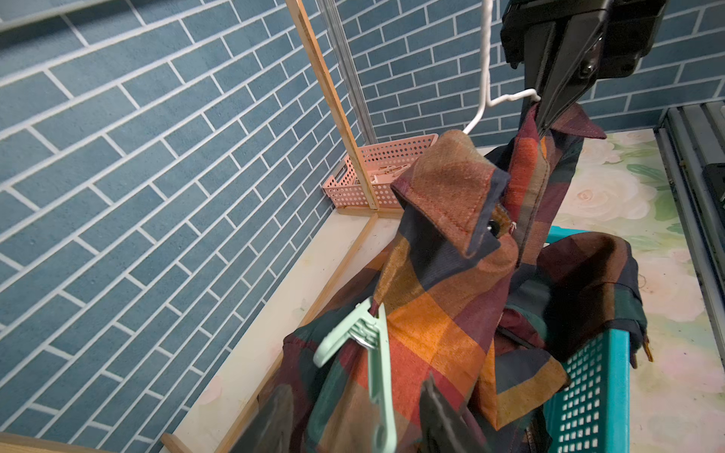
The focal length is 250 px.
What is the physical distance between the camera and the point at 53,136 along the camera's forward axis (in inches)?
13.46

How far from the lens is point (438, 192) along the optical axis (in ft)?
0.464

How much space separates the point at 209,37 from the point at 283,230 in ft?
1.275

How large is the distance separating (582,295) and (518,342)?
9.2 centimetres

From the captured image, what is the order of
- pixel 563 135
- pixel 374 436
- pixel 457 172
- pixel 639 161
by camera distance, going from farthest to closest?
pixel 639 161, pixel 563 135, pixel 457 172, pixel 374 436

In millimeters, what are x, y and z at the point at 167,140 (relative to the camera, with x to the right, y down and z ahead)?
(-326, -168, 443)

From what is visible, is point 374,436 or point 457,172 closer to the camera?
point 374,436

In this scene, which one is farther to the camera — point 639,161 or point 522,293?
point 639,161

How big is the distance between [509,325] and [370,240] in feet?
1.139

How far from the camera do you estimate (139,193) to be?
0.418 m

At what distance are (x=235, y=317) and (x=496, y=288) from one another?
1.787ft

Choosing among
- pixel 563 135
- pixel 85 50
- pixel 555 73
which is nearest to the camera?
pixel 555 73

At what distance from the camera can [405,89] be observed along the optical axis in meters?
0.756

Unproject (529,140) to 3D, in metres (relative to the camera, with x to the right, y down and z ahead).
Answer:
(0.143, -0.078, 0.207)

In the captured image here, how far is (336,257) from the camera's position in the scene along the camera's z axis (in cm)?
62.9

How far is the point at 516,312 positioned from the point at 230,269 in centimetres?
52.9

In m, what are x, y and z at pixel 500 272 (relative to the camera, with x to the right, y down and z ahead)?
(0.098, 0.019, 0.170)

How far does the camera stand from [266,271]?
619mm

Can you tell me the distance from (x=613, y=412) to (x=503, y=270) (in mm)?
162

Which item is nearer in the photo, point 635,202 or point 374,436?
point 374,436

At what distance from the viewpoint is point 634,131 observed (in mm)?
541

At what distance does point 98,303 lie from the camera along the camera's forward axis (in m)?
0.389

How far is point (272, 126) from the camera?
1.985 ft
